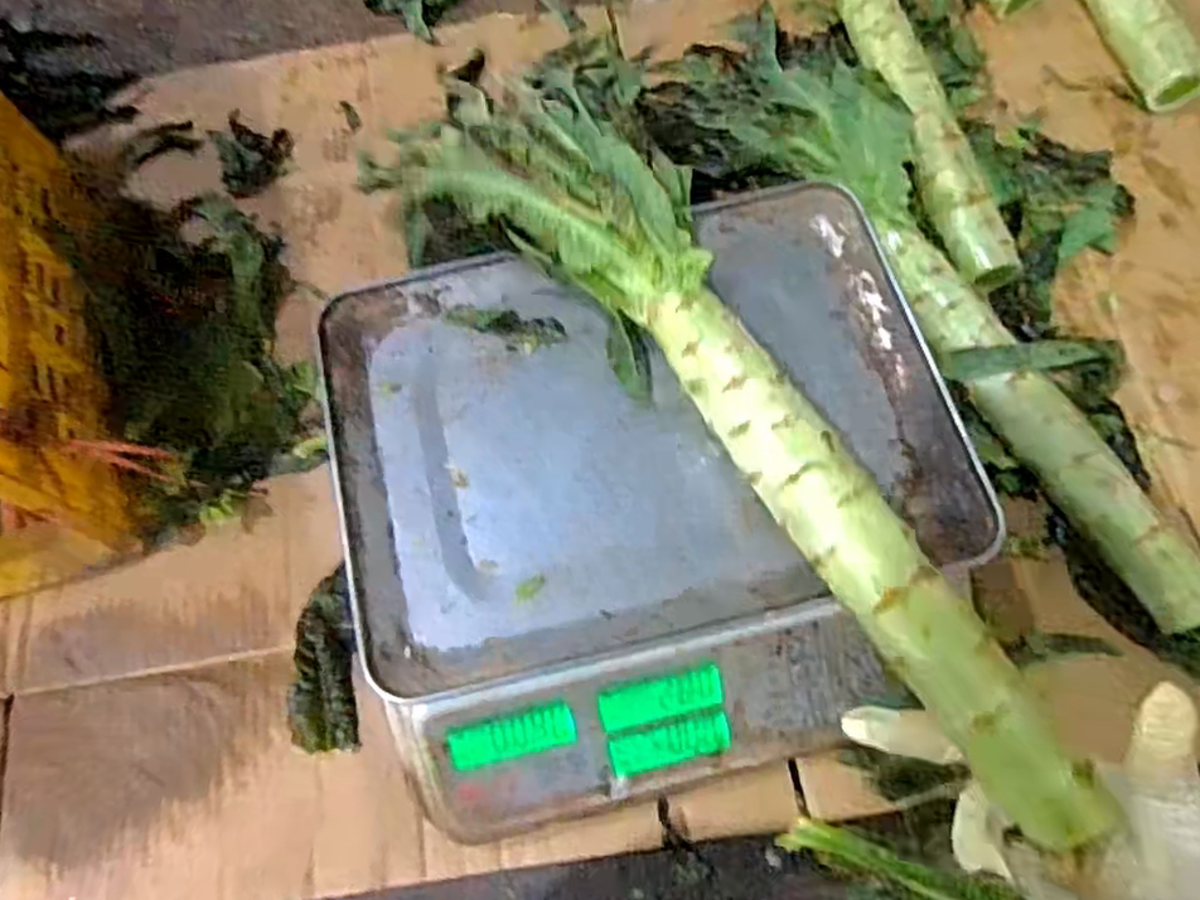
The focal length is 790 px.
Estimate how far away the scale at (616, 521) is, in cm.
46.8
